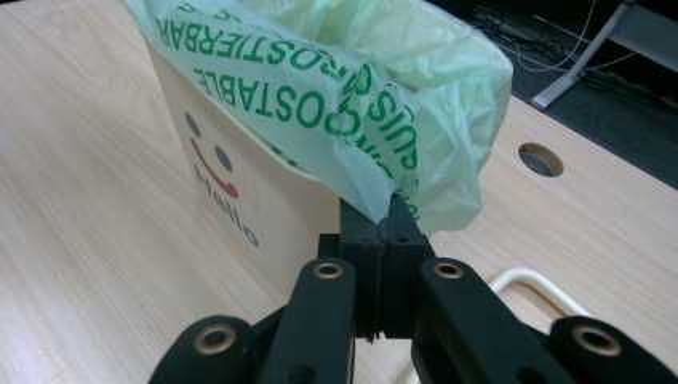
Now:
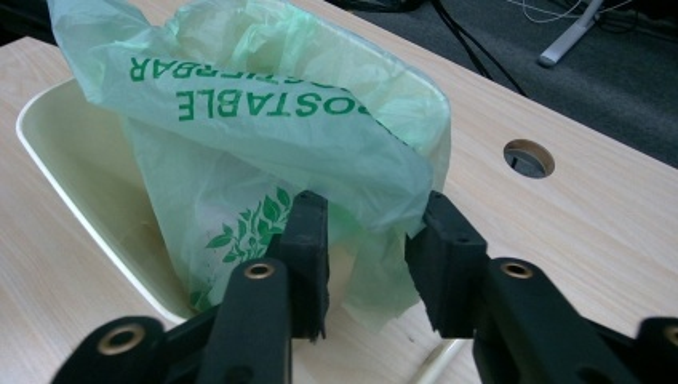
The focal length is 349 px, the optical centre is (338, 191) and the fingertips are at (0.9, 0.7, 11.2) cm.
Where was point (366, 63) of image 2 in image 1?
[436, 26]
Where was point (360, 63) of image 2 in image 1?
[429, 26]
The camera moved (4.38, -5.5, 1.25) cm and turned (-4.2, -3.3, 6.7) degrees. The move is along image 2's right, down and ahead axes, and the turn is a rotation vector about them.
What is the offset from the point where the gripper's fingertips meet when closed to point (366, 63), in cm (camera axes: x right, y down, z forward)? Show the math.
In image 1: (436, 26)
Lens distortion: small
Without the rotation = (436, 26) rotated by (4.2, 3.3, -6.7) degrees = (440, -22)
Disparity in y = -22 - 63 = -85 px
Pixels from centre = -22 - 191 = -213 px
Depth = (focal length * move down - pixels from centre * move ahead) / disparity = (349 * (-5.5) - (-213) * 1.25) / (-85) = (-1919.5 - (-266.25)) / (-85) = -1653.25 / (-85) = 19.4 cm
Right of the camera = (x - centre x) * depth / focal length = (366 - 338) * 19.4 / 349 = 1.6 cm
Down from the camera = (y - centre y) * depth / focal length = (63 - 191) * 19.4 / 349 = -7.1 cm
From the fingertips = (right, down, depth) - fingertips = (1.6, -7.1, 19.4) - (0.9, 0.7, 11.2) = (0.7, -7.8, 8.2) cm
Would closing now pinch that exact spot? no
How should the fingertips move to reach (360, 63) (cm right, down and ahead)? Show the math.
In image 1: (429, 26)
Lens distortion: small
Without the rotation = (429, 26) rotated by (4.2, 3.3, -6.7) degrees = (432, -21)
Disparity in y = -21 - 63 = -84 px
Pixels from centre = -21 - 191 = -212 px
Depth = (focal length * move down - pixels from centre * move ahead) / disparity = (349 * (-5.5) - (-212) * 1.25) / (-84) = (-1919.5 - (-265)) / (-84) = -1654.5 / (-84) = 19.7 cm
Right of the camera = (x - centre x) * depth / focal length = (360 - 338) * 19.7 / 349 = 1.2 cm
Down from the camera = (y - centre y) * depth / focal length = (63 - 191) * 19.7 / 349 = -7.2 cm
From the fingertips = (right, down, depth) - fingertips = (1.2, -7.2, 19.7) - (0.9, 0.7, 11.2) = (0.3, -7.9, 8.5) cm
Would closing now pinch that exact spot? no
